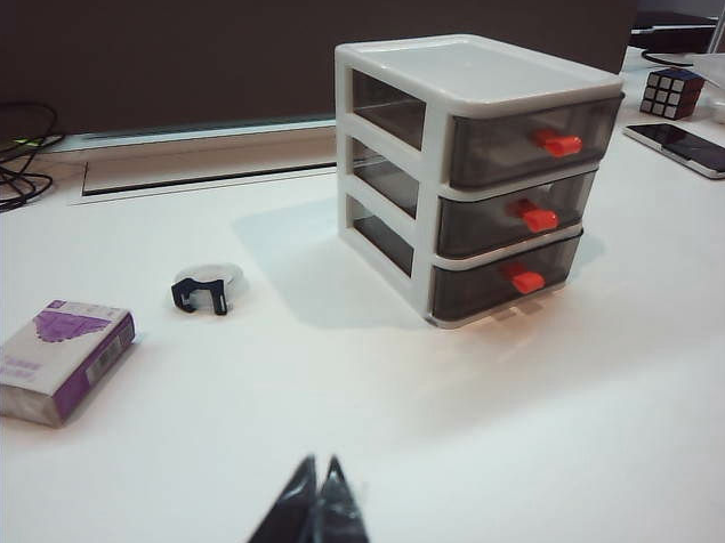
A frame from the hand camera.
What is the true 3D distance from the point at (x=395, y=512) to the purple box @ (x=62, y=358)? 19.9 cm
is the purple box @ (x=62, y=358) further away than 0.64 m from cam no
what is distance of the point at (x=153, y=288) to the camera 39.6 cm
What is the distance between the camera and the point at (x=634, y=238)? 46.7 cm
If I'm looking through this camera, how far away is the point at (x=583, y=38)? 76.3 cm
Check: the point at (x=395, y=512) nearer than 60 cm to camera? yes
